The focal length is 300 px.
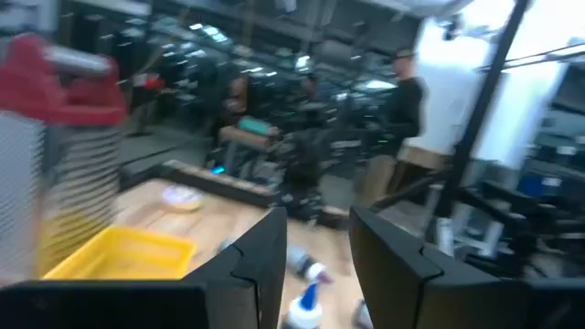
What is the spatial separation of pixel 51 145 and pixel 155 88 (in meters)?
4.764

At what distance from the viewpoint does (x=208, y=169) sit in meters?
2.507

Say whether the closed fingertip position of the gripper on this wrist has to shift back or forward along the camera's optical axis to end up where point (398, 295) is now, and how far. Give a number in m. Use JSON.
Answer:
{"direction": "back", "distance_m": 0.041}

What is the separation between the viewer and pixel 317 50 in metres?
4.524

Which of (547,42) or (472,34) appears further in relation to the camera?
(472,34)

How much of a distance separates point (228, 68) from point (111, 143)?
4.486 meters

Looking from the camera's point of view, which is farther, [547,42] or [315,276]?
[547,42]

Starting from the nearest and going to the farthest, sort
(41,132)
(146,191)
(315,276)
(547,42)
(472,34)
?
(41,132)
(315,276)
(146,191)
(547,42)
(472,34)

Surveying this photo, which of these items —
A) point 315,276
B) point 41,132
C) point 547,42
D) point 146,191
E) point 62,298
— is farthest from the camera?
point 547,42

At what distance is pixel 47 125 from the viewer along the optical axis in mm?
272

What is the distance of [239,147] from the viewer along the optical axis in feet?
7.439

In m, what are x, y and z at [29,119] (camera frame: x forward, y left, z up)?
(0.258, 0.234, 0.043)

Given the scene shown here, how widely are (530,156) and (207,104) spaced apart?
4.579 metres

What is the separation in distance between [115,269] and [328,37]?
465.2 cm

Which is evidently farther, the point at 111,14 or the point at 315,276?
the point at 111,14

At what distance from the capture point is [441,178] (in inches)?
29.16

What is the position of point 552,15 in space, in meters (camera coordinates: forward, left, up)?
(3.377, -2.970, 1.745)

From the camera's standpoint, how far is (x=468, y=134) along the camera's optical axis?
2.308 feet

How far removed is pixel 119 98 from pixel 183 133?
4515mm

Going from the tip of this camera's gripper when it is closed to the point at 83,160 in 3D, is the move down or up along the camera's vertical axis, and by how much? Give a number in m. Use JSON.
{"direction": "up", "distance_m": 0.027}

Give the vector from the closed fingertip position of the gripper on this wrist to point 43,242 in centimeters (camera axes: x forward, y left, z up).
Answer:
(18.8, 26.5, -5.7)

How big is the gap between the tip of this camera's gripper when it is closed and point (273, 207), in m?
0.664

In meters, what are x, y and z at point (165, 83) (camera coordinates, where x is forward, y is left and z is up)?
(4.489, 1.960, 1.280)

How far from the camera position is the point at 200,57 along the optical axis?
445.9cm

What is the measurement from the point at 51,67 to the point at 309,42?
459.5cm

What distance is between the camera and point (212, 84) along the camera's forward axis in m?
4.524

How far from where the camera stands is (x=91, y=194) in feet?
1.140
